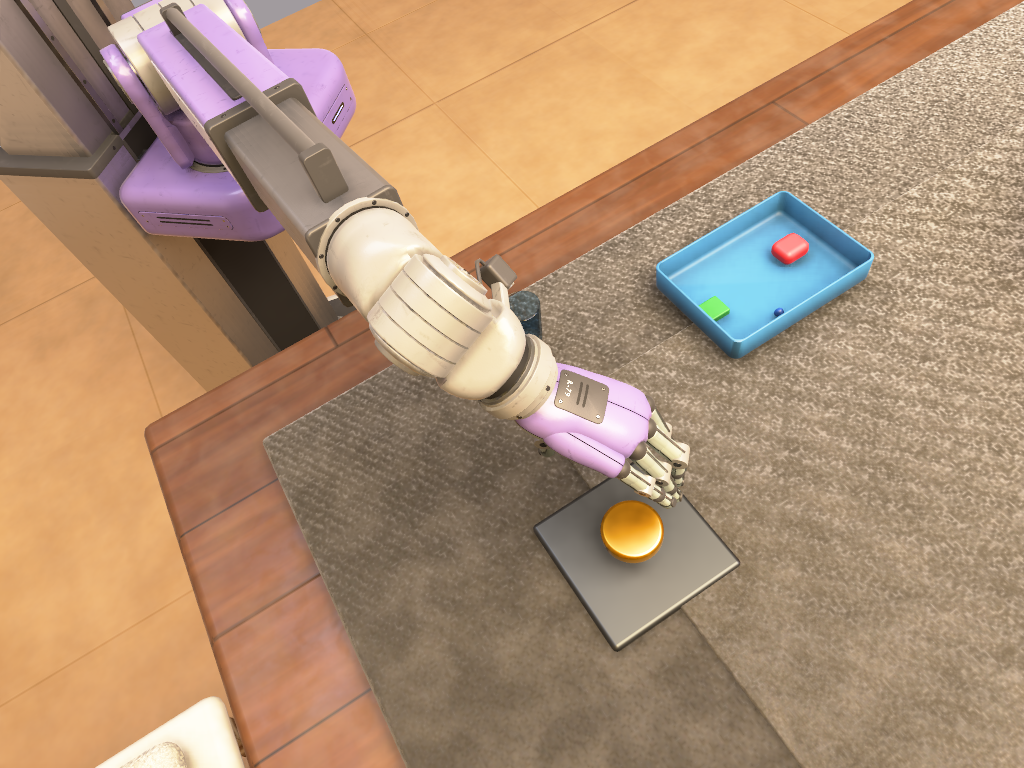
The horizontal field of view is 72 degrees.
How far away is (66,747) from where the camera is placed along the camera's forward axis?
1444mm

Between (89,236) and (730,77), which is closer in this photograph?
(89,236)

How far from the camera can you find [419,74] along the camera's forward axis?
2.564 metres

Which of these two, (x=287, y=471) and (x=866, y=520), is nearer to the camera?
(x=866, y=520)

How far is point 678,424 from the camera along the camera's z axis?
2.362 feet

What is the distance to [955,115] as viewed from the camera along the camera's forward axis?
2.950ft

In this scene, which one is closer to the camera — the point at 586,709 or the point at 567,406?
the point at 567,406

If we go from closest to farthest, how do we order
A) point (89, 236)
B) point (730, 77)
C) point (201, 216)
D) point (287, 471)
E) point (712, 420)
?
point (712, 420), point (287, 471), point (201, 216), point (89, 236), point (730, 77)

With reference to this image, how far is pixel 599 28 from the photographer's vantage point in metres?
2.535

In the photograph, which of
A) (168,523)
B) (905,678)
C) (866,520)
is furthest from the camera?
(168,523)

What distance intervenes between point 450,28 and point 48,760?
257.3cm

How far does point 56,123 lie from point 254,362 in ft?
1.709

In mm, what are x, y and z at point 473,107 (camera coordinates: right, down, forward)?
(-131, -942, 2402)

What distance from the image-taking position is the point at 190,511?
30.87 inches

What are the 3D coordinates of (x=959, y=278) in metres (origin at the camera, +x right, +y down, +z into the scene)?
(0.482, -0.114, 0.760)

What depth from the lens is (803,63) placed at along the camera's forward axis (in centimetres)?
103.2

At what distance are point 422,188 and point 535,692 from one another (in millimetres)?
1858

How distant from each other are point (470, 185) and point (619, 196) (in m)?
1.323

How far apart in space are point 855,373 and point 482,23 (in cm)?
243.3

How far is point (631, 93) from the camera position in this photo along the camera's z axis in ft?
7.555

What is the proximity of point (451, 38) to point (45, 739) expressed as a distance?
247.8 cm

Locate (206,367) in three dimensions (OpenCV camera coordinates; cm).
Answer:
(-59.4, -3.2, 137.1)

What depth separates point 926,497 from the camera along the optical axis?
63.8 centimetres
